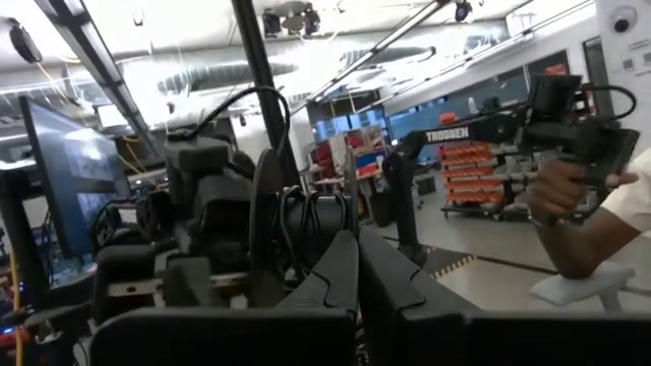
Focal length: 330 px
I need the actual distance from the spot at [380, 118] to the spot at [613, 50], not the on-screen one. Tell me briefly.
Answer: Somewhere around 3.50 metres.
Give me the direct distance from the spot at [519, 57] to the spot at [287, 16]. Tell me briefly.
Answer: Approximately 3.50 metres.
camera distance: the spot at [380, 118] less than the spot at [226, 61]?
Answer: No.
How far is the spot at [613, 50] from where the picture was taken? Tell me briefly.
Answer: 2.24 metres.
